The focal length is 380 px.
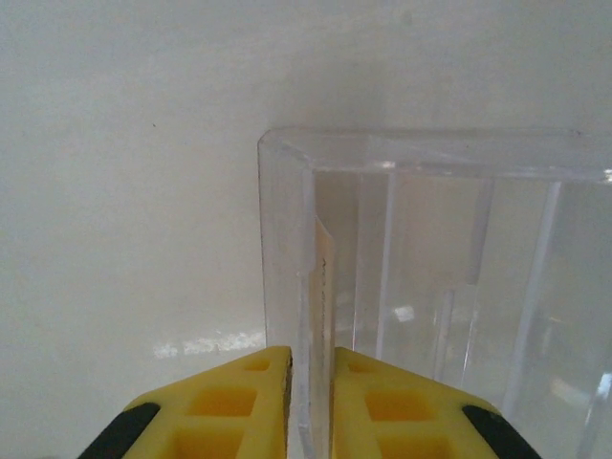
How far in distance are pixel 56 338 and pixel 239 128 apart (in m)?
0.11

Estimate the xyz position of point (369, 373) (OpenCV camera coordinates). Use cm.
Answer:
(1.3, 2.9, 7.5)

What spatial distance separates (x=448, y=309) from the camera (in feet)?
0.42

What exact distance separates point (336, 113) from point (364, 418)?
84 millimetres

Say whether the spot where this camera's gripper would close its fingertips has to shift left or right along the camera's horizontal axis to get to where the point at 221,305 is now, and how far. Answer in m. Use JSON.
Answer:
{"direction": "left", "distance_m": 0.032}

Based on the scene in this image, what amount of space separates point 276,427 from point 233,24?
0.10 metres

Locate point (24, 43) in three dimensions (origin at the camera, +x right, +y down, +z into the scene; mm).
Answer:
(-85, -57, 114)

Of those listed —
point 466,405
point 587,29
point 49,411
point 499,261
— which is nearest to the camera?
point 466,405

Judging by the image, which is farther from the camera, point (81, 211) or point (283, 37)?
point (81, 211)

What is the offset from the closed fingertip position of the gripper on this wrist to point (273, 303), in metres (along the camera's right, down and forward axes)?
(-0.012, -0.008, 0.038)

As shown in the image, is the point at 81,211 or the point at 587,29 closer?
the point at 587,29

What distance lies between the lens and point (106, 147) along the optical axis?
0.401ft

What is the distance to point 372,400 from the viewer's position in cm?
7.0

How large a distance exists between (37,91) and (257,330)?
108mm

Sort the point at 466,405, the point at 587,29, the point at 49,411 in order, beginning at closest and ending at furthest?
the point at 466,405
the point at 587,29
the point at 49,411

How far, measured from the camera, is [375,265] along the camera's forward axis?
12.5 cm

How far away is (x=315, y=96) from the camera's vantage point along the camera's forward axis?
11.2 cm

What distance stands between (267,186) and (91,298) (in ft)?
0.27

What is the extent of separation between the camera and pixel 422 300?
128 millimetres

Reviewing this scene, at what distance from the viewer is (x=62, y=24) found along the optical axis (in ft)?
0.36

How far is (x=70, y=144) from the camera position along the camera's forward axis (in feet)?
0.40

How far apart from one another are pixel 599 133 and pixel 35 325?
0.682 ft

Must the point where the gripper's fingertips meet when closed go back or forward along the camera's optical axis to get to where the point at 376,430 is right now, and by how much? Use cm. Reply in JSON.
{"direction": "back", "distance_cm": 3.6}

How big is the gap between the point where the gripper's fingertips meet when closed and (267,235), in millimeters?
48

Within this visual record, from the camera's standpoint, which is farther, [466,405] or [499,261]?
[499,261]

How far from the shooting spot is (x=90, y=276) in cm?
13.9

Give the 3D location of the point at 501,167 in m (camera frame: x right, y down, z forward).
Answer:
(0.060, -0.019, 0.113)
